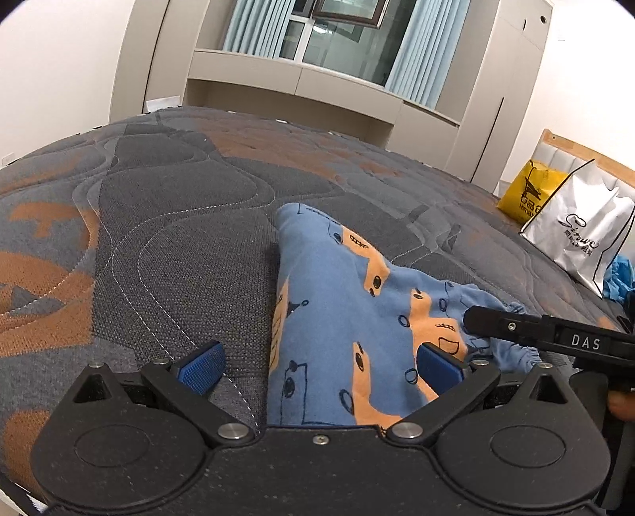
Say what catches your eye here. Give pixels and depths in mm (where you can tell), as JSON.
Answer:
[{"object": "window", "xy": [337, 40]}, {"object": "pants", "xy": [337, 316], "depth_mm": 139}, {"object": "bed", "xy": [179, 238], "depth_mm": 242}]

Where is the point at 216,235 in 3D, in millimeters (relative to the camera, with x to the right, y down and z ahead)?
(-98, -35, 262)

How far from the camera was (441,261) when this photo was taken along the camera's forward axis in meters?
0.363

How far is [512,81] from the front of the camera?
1.538 meters

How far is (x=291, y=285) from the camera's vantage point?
15.5 cm

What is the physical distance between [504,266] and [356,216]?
0.920 ft

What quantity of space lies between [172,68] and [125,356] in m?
1.965

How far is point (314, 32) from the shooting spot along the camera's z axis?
187.6 cm

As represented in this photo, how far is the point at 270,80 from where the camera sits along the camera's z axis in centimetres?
150.2

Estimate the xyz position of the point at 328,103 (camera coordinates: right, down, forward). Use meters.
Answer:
(0.039, -1.062, 1.627)

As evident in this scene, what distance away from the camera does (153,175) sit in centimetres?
34.5

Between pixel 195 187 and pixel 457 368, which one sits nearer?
pixel 457 368

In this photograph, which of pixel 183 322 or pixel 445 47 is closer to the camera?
pixel 183 322

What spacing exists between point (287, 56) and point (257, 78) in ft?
2.415

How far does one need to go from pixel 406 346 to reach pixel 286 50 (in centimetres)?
254.9

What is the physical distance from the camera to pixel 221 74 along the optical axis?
1.430 meters

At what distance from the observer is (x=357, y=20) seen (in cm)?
158.2

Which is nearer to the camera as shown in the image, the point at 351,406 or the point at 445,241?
the point at 351,406
